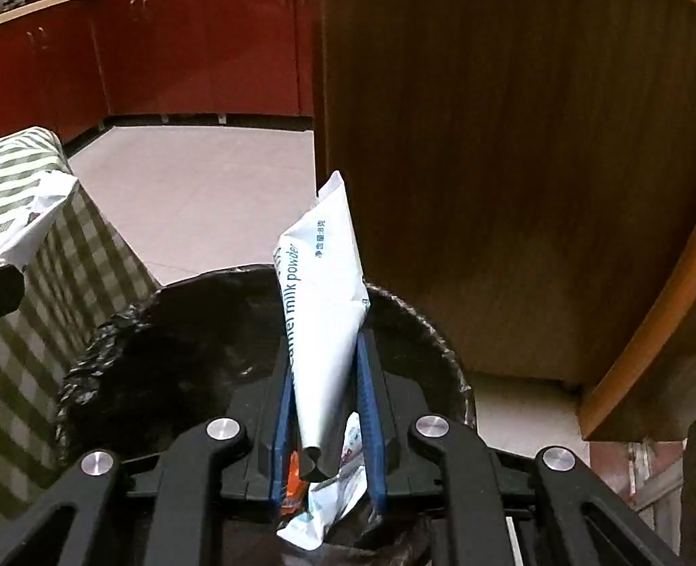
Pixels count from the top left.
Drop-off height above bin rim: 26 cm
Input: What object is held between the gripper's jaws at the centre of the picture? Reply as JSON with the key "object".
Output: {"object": "white milk powder packet"}
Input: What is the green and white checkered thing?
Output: A checkered cloth
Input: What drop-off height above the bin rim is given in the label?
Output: The label gives a drop-off height of 26 cm above the bin rim.
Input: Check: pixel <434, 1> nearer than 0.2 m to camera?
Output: no
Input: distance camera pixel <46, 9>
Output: 1.10 m
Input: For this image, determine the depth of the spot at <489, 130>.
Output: 0.44 m
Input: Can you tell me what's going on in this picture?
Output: A black gripper holds a white milk powder packet over a bin lined with a black bag, with a checkered cloth on the left and wooden and red cabinet panels behind.
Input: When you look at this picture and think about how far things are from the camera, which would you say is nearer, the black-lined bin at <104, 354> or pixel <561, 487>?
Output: pixel <561, 487>
